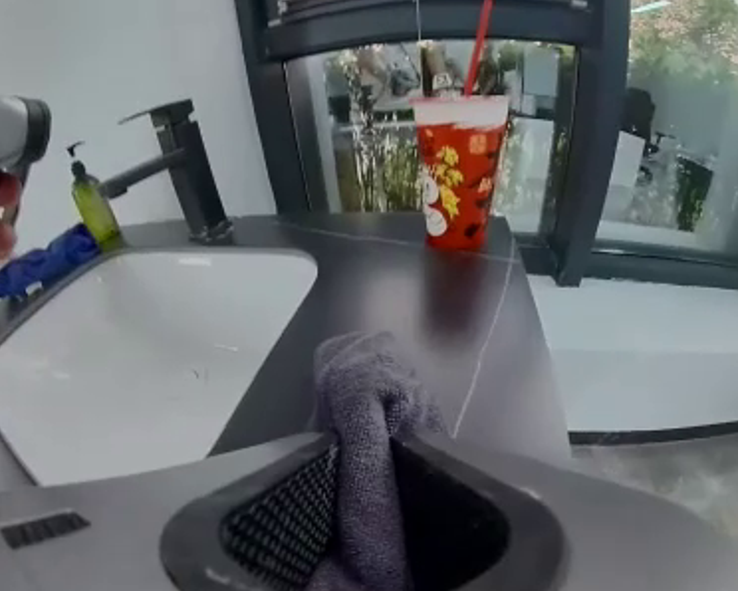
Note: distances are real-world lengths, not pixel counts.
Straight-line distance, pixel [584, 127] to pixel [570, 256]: 12.2 inches.
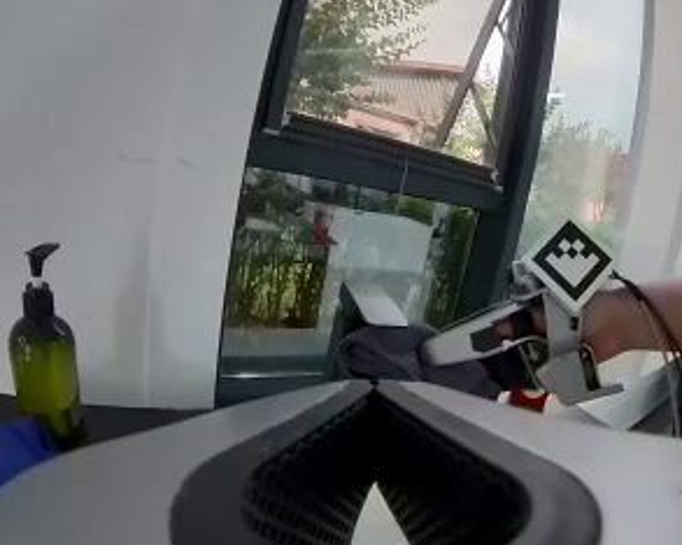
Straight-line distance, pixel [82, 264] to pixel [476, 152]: 38.3 inches.
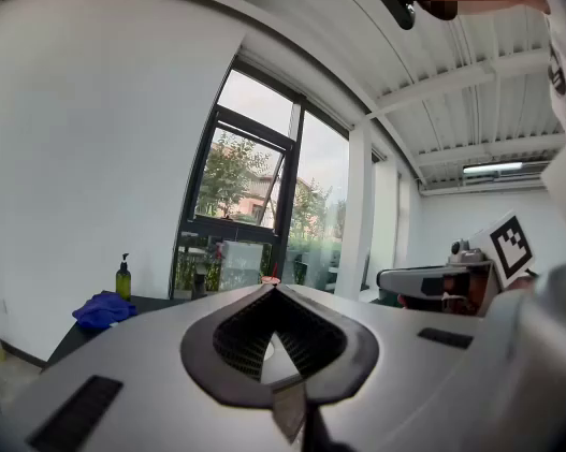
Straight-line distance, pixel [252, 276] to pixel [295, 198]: 32.3 inches.
